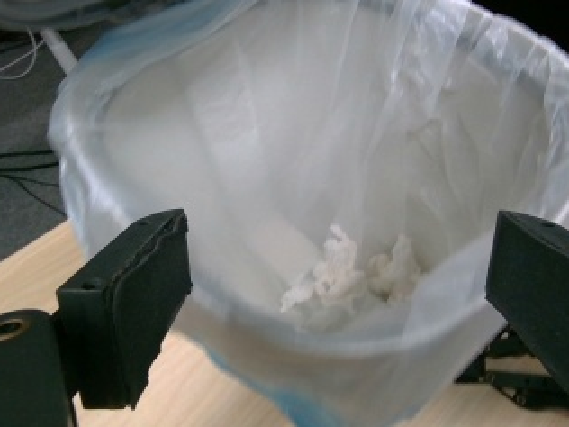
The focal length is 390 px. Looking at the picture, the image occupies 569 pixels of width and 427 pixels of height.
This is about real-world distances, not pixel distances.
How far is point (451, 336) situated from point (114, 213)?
11.1 cm

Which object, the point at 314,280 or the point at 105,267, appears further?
the point at 314,280

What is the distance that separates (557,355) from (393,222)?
23.6 centimetres

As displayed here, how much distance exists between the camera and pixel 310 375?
11.5cm

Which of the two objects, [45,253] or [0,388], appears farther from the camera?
[45,253]

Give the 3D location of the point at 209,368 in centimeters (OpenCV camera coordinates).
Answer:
(-6.4, 13.5, 34.3)

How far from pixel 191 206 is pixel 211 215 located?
0.080 ft

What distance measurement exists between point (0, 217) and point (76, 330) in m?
1.447

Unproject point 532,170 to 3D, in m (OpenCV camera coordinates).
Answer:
(0.113, -0.020, 0.171)

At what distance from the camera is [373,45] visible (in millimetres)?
227

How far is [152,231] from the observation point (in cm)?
8.7

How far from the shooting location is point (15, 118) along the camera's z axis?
58.58 inches

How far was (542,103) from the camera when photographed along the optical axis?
164 mm

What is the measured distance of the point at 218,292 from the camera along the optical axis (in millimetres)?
113

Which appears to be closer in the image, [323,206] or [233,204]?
[233,204]

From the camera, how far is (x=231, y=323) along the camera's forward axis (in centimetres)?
11.6

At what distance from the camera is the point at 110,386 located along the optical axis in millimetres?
70

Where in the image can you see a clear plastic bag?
(328,132)
